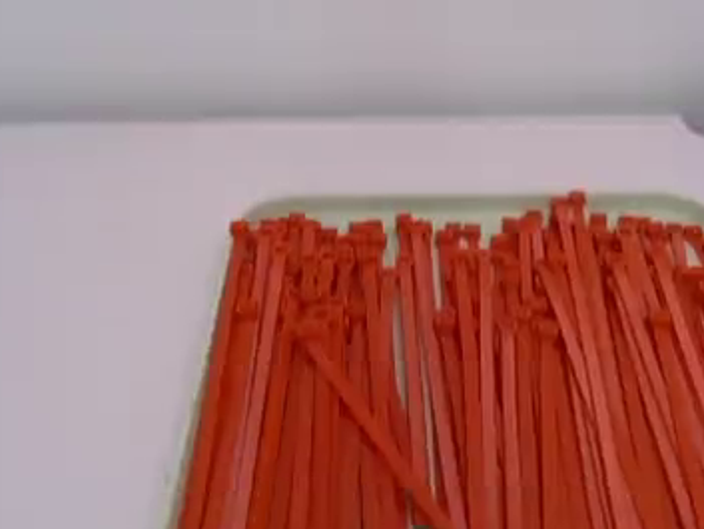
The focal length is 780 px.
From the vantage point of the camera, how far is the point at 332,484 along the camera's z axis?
0.285m

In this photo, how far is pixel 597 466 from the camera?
0.286 meters

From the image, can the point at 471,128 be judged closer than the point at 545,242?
No

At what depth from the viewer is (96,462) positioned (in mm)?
307

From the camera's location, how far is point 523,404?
314mm

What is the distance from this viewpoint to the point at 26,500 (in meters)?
0.293

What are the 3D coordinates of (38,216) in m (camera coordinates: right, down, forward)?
(-0.177, -0.027, 0.452)

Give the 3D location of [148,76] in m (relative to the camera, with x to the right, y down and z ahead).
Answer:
(-0.141, -0.131, 0.558)

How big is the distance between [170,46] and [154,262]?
0.200 meters

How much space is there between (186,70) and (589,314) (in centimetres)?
33.9

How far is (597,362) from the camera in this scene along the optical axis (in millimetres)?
327

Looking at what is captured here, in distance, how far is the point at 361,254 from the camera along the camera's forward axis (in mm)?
399

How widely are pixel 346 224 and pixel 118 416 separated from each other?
0.163 metres

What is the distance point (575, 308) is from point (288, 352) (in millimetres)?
134

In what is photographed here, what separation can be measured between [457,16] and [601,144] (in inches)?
5.11

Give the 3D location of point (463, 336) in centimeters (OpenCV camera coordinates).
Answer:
(5.0, 3.2, 34.5)

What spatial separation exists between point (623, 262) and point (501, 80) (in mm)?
218

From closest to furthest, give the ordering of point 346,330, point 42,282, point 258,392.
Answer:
point 258,392
point 346,330
point 42,282

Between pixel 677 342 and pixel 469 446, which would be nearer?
pixel 469 446

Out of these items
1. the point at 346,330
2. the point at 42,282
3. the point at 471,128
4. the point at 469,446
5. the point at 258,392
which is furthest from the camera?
the point at 471,128

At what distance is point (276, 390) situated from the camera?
1.053ft

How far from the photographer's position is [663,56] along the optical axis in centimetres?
54.0

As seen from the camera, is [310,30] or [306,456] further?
[310,30]
